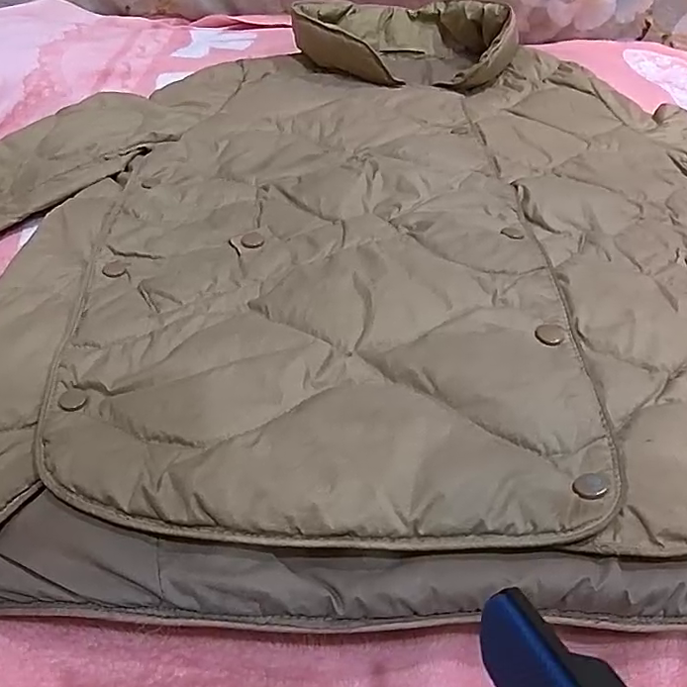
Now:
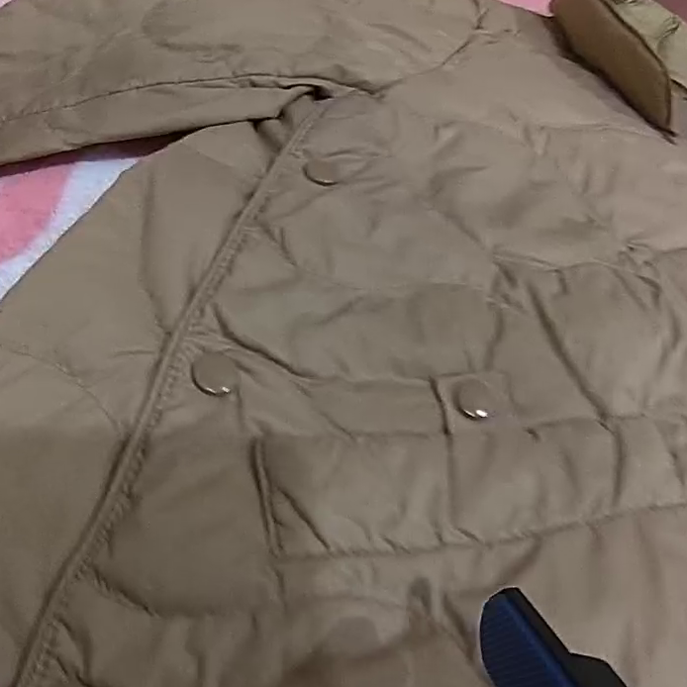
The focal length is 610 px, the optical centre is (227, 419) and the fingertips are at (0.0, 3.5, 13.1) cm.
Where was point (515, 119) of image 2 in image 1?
[270, 120]
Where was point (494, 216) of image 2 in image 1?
[256, 169]
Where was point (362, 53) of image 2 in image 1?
[166, 122]
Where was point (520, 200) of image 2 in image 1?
[272, 158]
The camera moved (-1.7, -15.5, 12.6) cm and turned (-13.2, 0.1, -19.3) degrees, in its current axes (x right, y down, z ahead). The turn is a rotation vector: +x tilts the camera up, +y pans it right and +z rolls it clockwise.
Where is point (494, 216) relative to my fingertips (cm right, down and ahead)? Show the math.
Match in image 1: (256, 169)
Lens distortion: large, but it mostly cancels out here
Without the rotation = (256, 169) rotated by (13.2, -0.1, 19.3) degrees = (376, 15)
Disparity in y = 15 − 216 = -201 px
Pixels from centre = 15 − 419 = -404 px
Depth = (focal length × move down − pixels from centre × move ahead) ÷ disparity = (610 × (-15.5) − (-404) × 12.6) ÷ (-201) = (-9455 − (-5090.4)) ÷ (-201) = -4364.6 ÷ (-201) = 21.7 cm
Right of the camera ≈ 10.7 cm
Down from the camera ≈ -8.1 cm
Offset = (right, down, depth) − fingertips = (10.7, -8.1, 21.7) − (0.0, 3.5, 13.1) = (10.7, -11.6, 8.6) cm
Between the fingers? no
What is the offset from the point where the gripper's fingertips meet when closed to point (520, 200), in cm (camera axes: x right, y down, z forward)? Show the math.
Match in image 1: (272, 158)
Lens distortion: large, but it mostly cancels out here
Without the rotation = (272, 158) rotated by (13.2, -0.1, 19.3) degrees = (398, 8)
Disparity in y = 8 − 200 = -192 px
Pixels from centre = 8 − 419 = -411 px
Depth = (focal length × move down − pixels from centre × move ahead) ÷ disparity = (610 × (-15.5) − (-411) × 12.6) ÷ (-192) = (-9455 − (-5178.6)) ÷ (-192) = -4276.4 ÷ (-192) = 22.3 cm
Right of the camera ≈ 12.3 cm
Down from the camera ≈ -9.2 cm
Offset = (right, down, depth) − fingertips = (12.3, -9.2, 22.3) − (0.0, 3.5, 13.1) = (12.3, -12.7, 9.2) cm
Between the fingers? no
